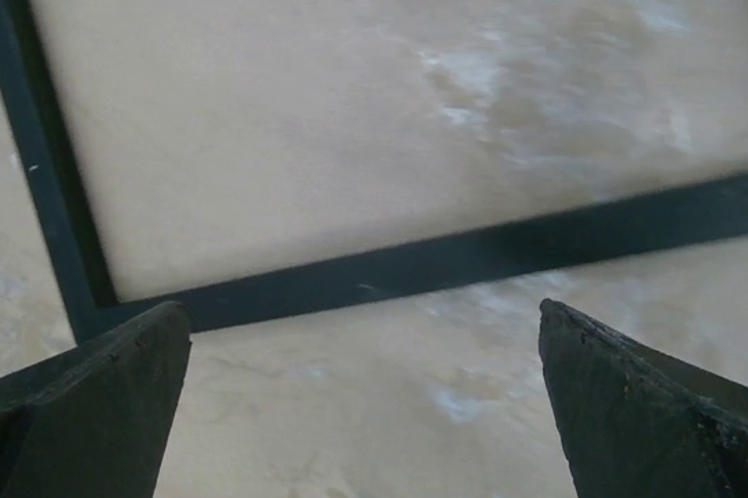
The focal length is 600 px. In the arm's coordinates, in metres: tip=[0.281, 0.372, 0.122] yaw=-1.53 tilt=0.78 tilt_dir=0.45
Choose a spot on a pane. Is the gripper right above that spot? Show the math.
Pane: pixel (380, 61)
Going straight down, the gripper lands at: (453, 252)
Offset right in the picture ≈ -0.031 m
Offset up in the picture ≈ 0.075 m
Picture right, in the arm's axes = (cos(yaw), sin(yaw)) = (cos(-1.53), sin(-1.53)) = (0.041, -0.999)
Picture up, in the arm's axes = (-sin(yaw), cos(yaw)) = (0.999, 0.041)
Move = offset right * picture right + offset up * picture up = -0.031 * (0.041, -0.999) + 0.075 * (0.999, 0.041) = (0.074, 0.034) m
Goal = tip + move = (0.281, 0.372) + (0.074, 0.034) = (0.355, 0.406) m
Length of the move = sqrt(0.074^2 + 0.034^2) = 0.081 m
Lined up (within 0.02 m)? 0.081 >= 0.02, so no
